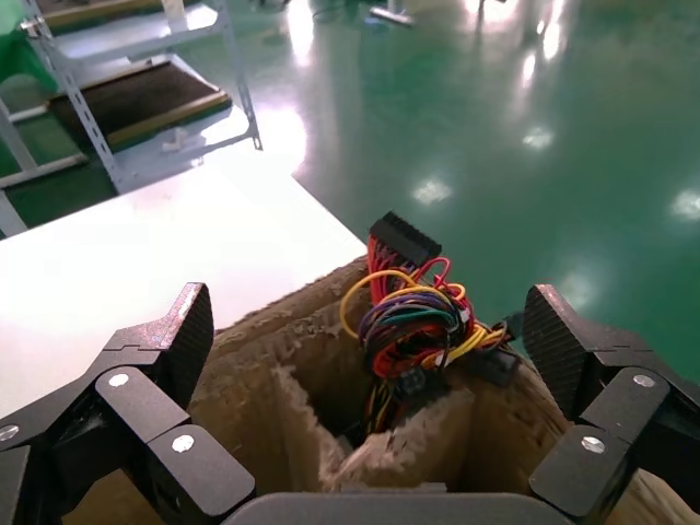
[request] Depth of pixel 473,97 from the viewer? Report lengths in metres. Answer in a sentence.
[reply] It's about 2.47 meters away.
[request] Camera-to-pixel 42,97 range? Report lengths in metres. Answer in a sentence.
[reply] It's 2.88 meters away.
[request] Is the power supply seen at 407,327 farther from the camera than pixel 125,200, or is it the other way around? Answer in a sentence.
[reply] That's pixel 125,200.
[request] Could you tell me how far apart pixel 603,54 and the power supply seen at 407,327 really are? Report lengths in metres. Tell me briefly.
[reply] ~2.96 meters
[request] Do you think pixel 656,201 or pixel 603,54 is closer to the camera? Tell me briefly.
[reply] Looks like pixel 656,201.
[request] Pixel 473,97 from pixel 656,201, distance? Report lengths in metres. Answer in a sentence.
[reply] The distance is about 1.07 meters.
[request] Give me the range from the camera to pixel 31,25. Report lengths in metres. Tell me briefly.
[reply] Around 1.07 meters.
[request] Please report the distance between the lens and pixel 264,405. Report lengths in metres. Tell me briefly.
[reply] Close to 0.30 meters.
